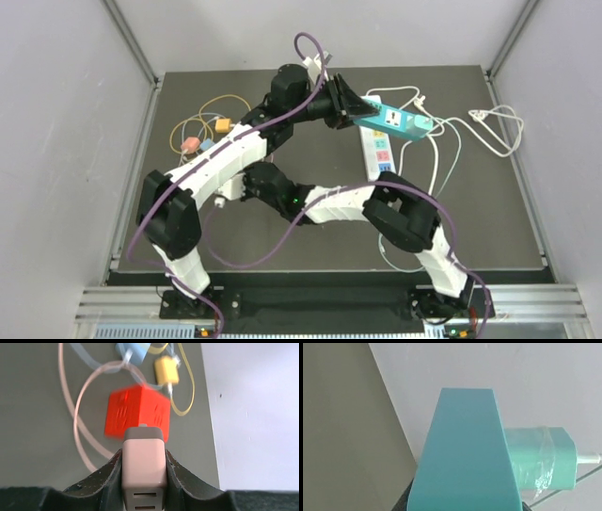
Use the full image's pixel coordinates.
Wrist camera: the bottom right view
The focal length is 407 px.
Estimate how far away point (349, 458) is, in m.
0.567
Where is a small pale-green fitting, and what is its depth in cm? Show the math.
Location: (543, 458)
Edge pixels: (568, 433), (570, 489)
Apparent span = sqrt((570 - 568)^2 + (489 - 433)^2) = 56 px
Real span ≈ 3.0 cm
Distance = focal length * real span / apparent span = 407 * 3.0 / 56 = 21.8 cm
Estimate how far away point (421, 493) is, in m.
0.113
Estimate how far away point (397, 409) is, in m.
0.703
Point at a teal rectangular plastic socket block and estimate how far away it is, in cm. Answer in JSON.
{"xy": [465, 450], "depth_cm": 14.3}
